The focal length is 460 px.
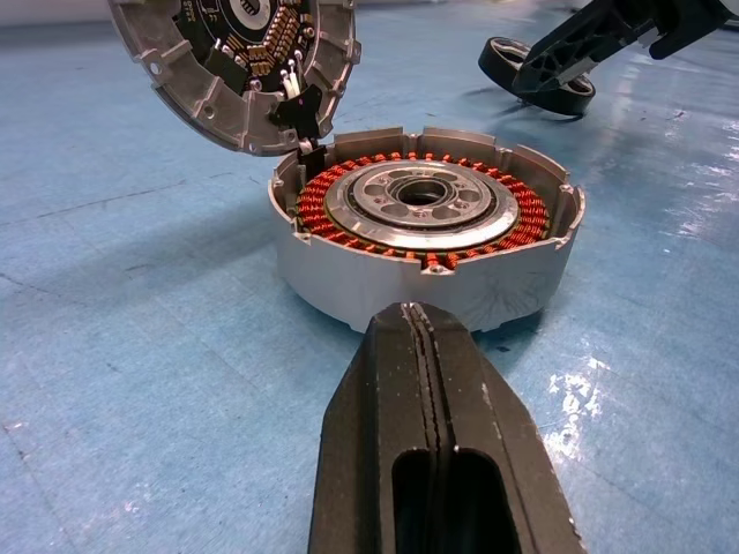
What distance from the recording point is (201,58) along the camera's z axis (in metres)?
0.130

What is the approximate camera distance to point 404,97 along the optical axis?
0.328 meters

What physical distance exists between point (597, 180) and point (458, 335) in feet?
0.607

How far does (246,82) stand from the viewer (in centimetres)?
14.3

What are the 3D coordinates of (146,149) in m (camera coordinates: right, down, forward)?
(-0.111, -0.066, 0.225)

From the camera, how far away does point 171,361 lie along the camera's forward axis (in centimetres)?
12.0

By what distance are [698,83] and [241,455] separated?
1.615ft

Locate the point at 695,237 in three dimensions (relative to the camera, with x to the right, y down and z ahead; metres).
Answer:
(0.134, -0.018, 0.184)

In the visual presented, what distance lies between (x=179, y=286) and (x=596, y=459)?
0.125m

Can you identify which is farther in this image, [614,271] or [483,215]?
[614,271]

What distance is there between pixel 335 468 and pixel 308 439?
0.154ft

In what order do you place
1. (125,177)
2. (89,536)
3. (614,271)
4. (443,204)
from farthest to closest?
1. (125,177)
2. (614,271)
3. (443,204)
4. (89,536)

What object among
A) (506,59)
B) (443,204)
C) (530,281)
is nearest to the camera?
(530,281)

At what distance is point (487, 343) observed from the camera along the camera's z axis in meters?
0.132

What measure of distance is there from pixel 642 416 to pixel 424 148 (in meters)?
0.119

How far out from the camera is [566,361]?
12.6 centimetres

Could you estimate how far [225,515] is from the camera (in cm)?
8.9

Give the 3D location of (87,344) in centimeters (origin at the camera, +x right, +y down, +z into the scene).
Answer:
(-7.7, 1.8, 12.3)

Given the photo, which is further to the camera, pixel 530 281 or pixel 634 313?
pixel 634 313

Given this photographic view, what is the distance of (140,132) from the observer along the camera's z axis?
24.4cm

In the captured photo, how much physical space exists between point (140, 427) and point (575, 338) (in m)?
0.119

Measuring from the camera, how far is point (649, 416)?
0.368ft

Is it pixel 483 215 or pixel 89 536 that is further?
pixel 483 215
